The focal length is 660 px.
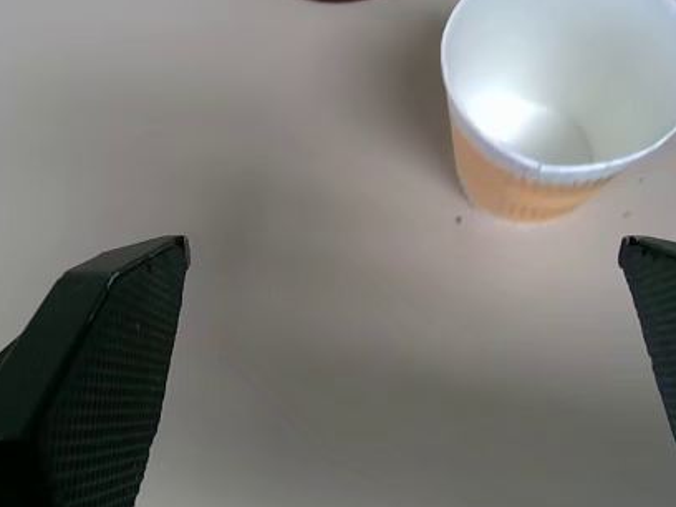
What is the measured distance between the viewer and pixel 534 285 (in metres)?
0.26

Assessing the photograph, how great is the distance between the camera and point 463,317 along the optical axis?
25.7 cm

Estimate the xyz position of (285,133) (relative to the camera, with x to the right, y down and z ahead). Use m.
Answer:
(-0.023, -0.053, 0.283)

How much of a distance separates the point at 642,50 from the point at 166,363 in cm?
17.9

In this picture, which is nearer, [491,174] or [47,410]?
[47,410]

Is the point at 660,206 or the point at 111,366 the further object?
the point at 660,206

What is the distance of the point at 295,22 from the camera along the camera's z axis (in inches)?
11.71

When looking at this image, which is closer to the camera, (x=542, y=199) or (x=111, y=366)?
(x=111, y=366)

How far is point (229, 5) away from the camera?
30.3 centimetres

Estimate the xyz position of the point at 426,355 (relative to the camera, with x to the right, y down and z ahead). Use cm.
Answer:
(3.4, 3.9, 25.4)

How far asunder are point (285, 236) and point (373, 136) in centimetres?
5.7

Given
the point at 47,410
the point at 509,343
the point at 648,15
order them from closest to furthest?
the point at 47,410 < the point at 648,15 < the point at 509,343

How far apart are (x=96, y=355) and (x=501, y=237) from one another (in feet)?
0.70

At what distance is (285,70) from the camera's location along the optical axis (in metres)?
0.29

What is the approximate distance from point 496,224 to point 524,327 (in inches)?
1.66

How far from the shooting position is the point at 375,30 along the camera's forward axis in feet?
0.96

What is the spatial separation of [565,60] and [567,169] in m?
0.05

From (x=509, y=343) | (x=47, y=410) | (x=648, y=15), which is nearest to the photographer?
(x=47, y=410)

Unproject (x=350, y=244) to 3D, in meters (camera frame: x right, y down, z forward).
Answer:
(0.005, -0.004, 0.268)

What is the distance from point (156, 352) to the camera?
0.09 metres

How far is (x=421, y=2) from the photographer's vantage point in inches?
11.57

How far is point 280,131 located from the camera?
0.28 m
